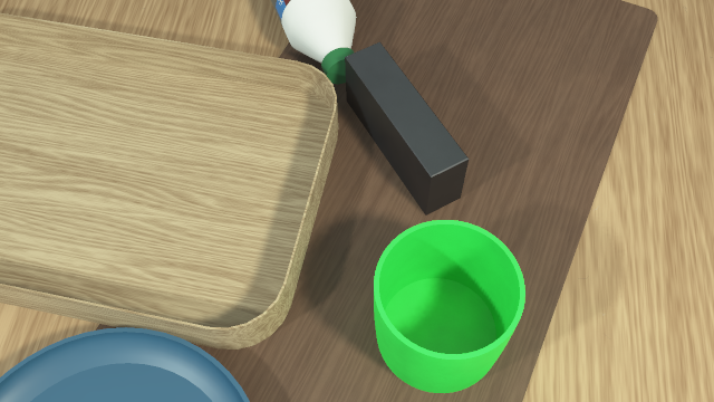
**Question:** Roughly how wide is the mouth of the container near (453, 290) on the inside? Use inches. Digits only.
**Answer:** 3.5

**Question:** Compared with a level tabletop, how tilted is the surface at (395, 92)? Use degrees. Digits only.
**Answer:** 0

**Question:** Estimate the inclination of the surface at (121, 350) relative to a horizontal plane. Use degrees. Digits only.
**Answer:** 34

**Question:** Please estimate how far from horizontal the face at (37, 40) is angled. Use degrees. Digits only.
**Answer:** 90

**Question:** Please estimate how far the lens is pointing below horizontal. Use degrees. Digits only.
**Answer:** 60

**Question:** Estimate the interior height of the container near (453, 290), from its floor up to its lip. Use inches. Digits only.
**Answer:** 3.2

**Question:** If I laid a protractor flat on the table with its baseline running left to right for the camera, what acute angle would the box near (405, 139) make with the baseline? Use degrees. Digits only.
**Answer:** 61

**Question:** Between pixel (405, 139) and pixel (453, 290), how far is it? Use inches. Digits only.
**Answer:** 4.7

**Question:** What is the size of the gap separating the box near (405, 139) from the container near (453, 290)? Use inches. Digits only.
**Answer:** 1.9

